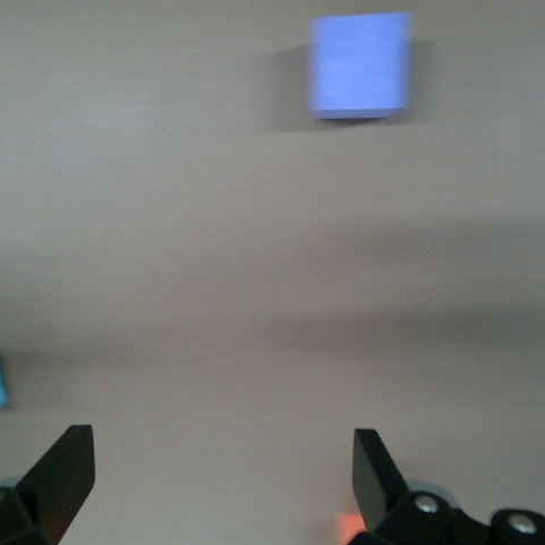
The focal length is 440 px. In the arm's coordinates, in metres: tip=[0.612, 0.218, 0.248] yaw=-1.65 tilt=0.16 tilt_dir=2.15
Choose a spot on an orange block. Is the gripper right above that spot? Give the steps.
Orange block: pixel (346, 526)
Going straight down, the gripper lands at: (277, 283)
Offset right in the picture ≈ 0.072 m
Offset up in the picture ≈ -0.252 m
Picture right, in the arm's axes = (cos(yaw), sin(yaw)) = (cos(-1.65), sin(-1.65)) = (-0.079, -0.997)
Picture up, in the arm's axes = (-sin(yaw), cos(yaw)) = (0.997, -0.079)
Move = offset right × picture right + offset up × picture up = 0.072 × (-0.079, -0.997) + (-0.252) × (0.997, -0.079) = (-0.257, -0.052) m
New position = tip + move = (0.612, 0.218) + (-0.257, -0.052) = (0.355, 0.166) m
Distance to move = √((-0.257)² + (-0.052)²) = 0.262 m
Lined up (within 0.02 m)? 0.262 ≥ 0.02, so no
